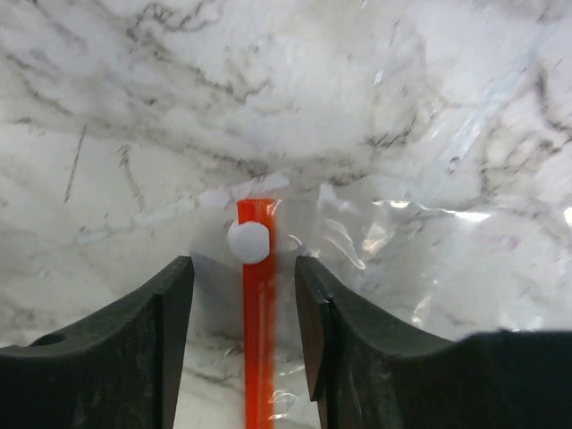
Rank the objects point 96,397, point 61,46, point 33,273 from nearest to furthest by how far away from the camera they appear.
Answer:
point 96,397 → point 61,46 → point 33,273

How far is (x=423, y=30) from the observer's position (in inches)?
5.04

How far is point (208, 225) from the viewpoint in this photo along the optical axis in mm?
149

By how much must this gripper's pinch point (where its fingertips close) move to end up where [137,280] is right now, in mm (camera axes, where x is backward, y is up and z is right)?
(-9, -8, -46)

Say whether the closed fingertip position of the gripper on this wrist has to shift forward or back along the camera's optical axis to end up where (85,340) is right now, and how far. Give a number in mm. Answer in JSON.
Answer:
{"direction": "back", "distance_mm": 80}

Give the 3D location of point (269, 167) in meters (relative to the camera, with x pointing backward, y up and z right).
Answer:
(-0.142, 0.017, -0.006)

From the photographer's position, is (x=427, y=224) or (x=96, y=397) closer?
(x=96, y=397)

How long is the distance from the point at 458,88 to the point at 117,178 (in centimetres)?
12.6

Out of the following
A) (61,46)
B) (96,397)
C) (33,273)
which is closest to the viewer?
(96,397)

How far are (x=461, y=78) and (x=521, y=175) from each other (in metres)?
0.041

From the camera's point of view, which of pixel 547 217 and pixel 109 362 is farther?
pixel 547 217

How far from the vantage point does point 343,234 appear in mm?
148

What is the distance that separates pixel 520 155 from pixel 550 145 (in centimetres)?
1.0

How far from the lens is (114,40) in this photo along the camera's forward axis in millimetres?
131

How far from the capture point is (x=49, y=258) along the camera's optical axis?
15.6cm

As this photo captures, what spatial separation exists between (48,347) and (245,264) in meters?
0.092

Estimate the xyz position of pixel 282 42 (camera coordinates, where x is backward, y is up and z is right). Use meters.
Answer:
(-0.130, 0.058, -0.001)

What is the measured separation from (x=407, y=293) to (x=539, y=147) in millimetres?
69

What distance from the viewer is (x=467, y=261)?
5.89 inches

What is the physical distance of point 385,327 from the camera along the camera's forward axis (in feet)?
0.269

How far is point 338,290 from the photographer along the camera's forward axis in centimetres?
10.7

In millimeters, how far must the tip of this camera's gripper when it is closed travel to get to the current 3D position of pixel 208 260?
16

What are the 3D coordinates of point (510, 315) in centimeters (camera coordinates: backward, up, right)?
(-15.5, -4.0, 8.8)

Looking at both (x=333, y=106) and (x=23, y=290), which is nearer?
(x=333, y=106)

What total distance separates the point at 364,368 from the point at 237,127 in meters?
0.099

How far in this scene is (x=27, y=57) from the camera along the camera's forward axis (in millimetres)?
133

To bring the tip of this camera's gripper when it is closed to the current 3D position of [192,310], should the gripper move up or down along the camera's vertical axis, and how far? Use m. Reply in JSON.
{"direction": "down", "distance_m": 0.021}
